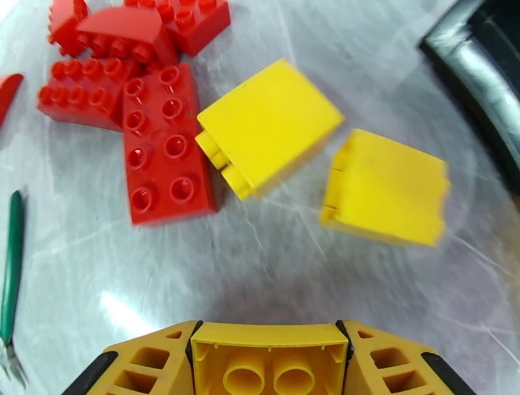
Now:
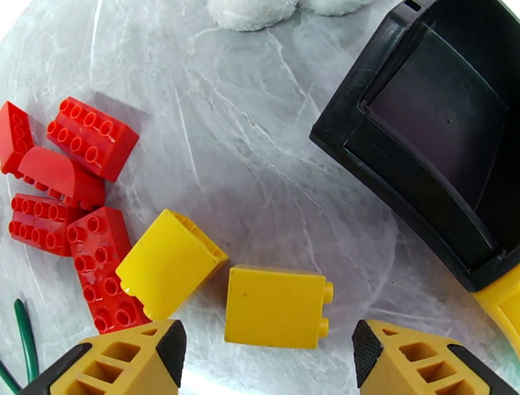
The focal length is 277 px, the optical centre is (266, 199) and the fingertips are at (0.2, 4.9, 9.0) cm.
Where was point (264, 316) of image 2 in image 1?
[388, 192]
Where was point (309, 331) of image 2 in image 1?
[428, 222]
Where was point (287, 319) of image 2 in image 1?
[410, 201]
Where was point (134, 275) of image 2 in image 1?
[228, 121]
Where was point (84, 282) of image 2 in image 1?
[132, 145]
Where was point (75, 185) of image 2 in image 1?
[159, 32]
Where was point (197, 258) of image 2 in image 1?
[317, 110]
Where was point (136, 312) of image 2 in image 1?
[202, 186]
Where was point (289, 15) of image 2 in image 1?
out of view
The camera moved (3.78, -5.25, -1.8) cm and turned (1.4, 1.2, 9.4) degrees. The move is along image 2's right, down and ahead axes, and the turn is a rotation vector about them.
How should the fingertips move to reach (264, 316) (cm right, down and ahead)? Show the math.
Match in image 1: (388, 192)
Lens distortion: small
Without the rotation = (388, 192) rotated by (-1.4, -1.2, -9.4) degrees = (379, 180)
Disparity in y = 180 - 316 = -136 px
Pixels from centre = 180 - 199 = -19 px
Depth = (focal length × move down - pixels from centre × move ahead) / disparity = (277 × (-5.25) - (-19) × (-1.8)) / (-136) = (-1454.25 - 34.2) / (-136) = -1488.45 / (-136) = 10.9 cm
Right of the camera ≈ -0.1 cm
Down from the camera ≈ 4.9 cm
From the fingertips = (right, down, depth) - fingertips = (-0.1, 4.9, 10.9) - (0.2, 4.9, 9.0) = (-0.3, 0.0, 1.9) cm
Is that point where the fingertips would close? no
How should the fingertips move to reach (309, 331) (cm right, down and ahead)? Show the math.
Match in image 1: (428, 222)
Lens distortion: too large to triangulate
Depth ≈ 10.0 cm
Right of the camera ≈ 1.7 cm
Down from the camera ≈ 5.3 cm
From the fingertips = (right, down, depth) - fingertips = (1.7, 5.3, 10.0) - (0.2, 4.9, 9.0) = (1.5, 0.4, 1.0) cm
Is that point where the fingertips would close? maybe
